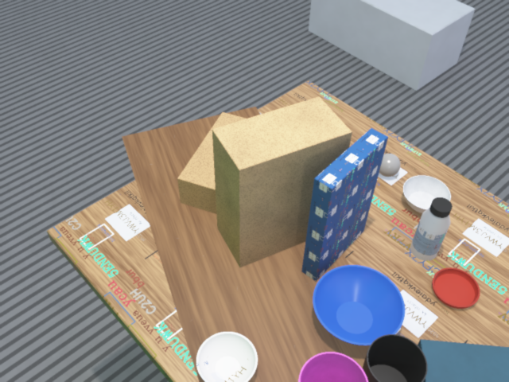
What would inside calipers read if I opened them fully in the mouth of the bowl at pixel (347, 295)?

5 inches

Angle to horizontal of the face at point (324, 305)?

46°

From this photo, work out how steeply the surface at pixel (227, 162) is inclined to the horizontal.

90°

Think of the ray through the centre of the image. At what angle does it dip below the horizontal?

47°

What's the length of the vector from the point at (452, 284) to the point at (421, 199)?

7 inches

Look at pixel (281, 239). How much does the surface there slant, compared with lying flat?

90°

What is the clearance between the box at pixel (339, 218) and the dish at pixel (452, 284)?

5 inches

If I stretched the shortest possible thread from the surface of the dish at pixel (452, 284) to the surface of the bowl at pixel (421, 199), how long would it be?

4 inches

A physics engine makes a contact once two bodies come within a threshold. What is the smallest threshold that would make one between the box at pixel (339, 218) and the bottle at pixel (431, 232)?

3 inches

